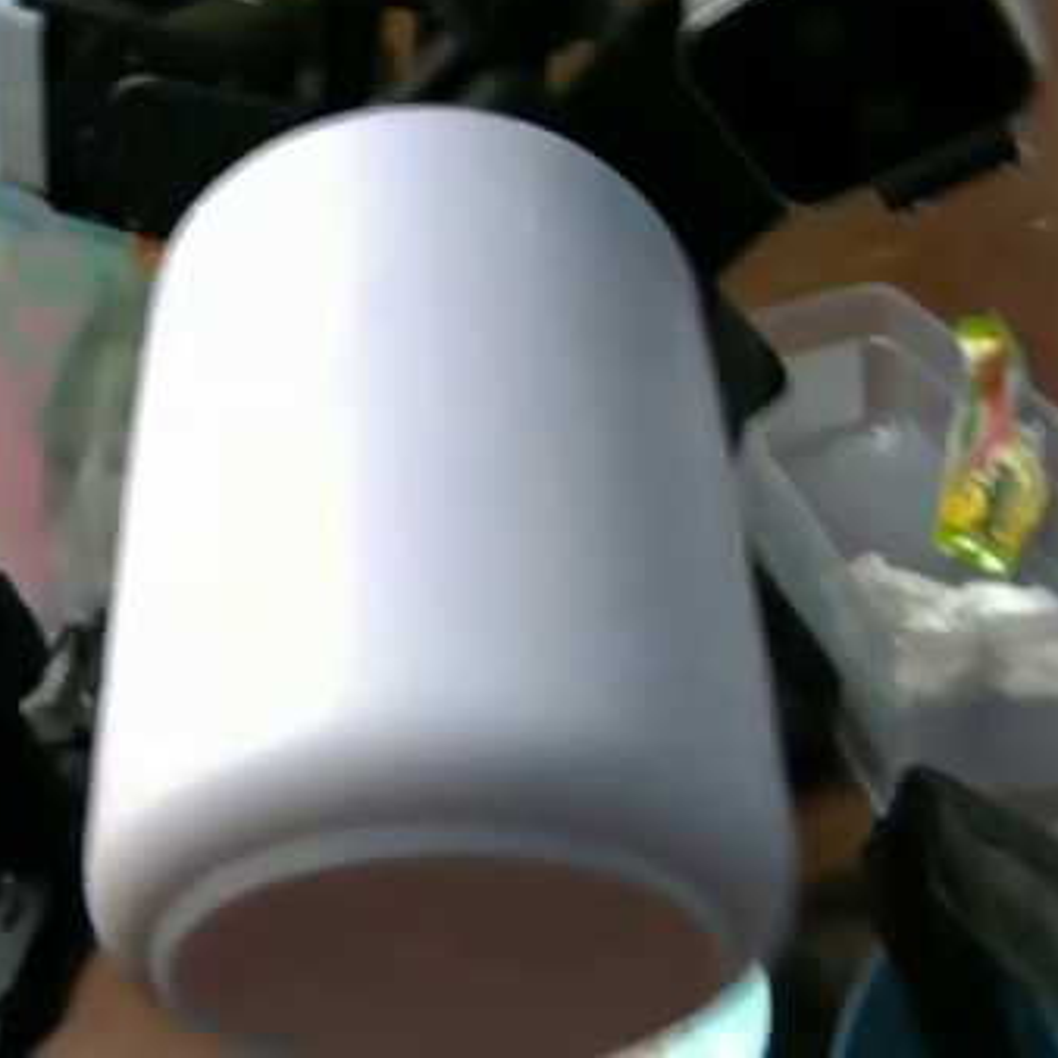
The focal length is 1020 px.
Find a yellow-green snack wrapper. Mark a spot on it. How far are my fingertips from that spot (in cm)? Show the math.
Where the fingertips would meet: at (407, 863), depth ~ 9.5 cm
Yellow-green snack wrapper: at (987, 514), depth ~ 50.7 cm
Ahead = object depth - fingertip depth = 50.7 - 9.5 = 41.2 cm
Right of the fingertips ~ 29.0 cm
Down from the fingertips ~ -2.2 cm
Distance = sqrt(ahead**2 + right**2 + down**2) = sqrt(41.2**2 + 29.0**2 + (-2.2)**2) = 50.4 cm
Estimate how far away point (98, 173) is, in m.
0.250
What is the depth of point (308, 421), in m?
0.086
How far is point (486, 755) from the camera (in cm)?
6.8
